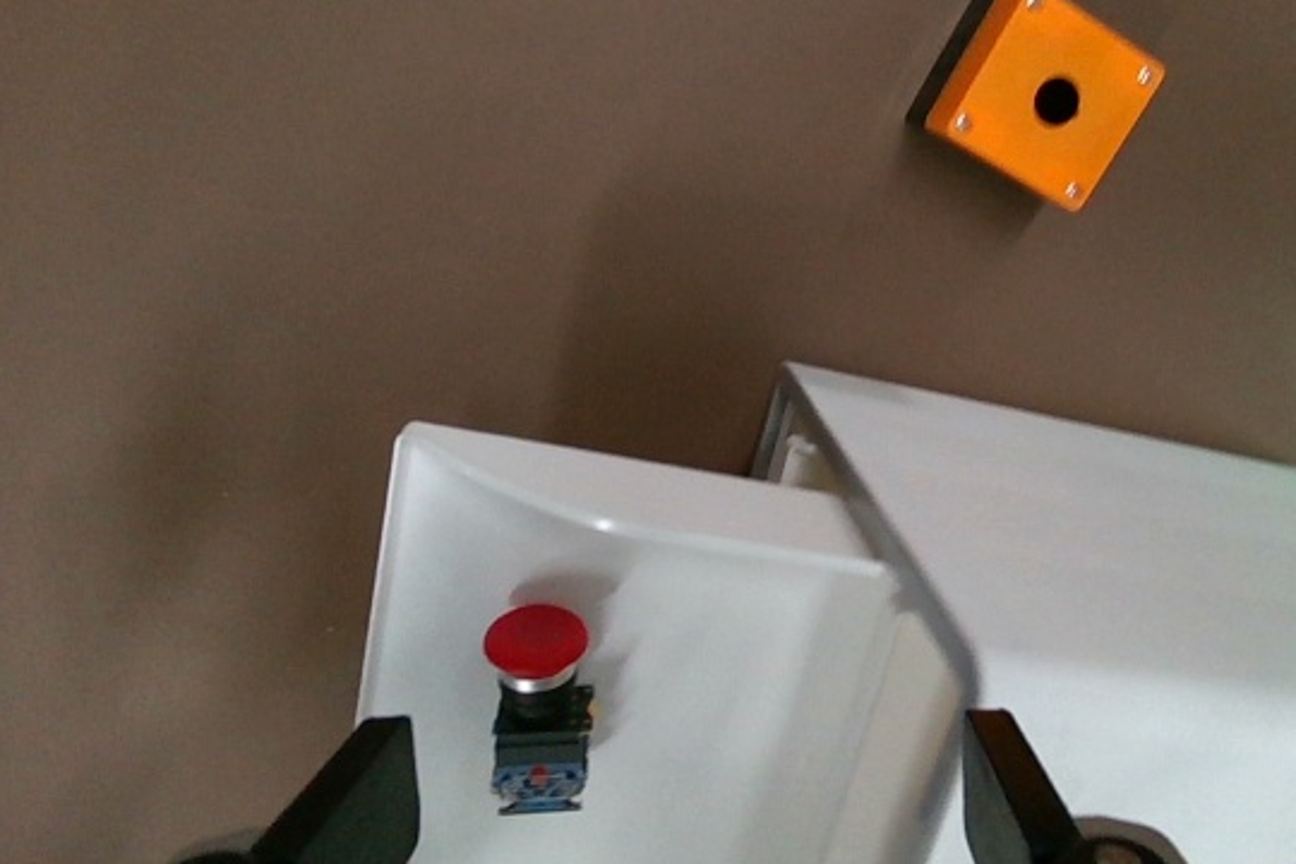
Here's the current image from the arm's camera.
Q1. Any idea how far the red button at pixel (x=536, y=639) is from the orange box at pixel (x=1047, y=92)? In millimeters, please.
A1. Approximately 324 mm.

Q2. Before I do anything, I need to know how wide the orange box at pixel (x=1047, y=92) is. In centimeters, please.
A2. Approximately 8.6 cm.

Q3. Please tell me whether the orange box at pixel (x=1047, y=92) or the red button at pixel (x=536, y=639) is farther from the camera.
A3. The orange box.

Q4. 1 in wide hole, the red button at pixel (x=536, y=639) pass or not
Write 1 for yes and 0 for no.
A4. 0

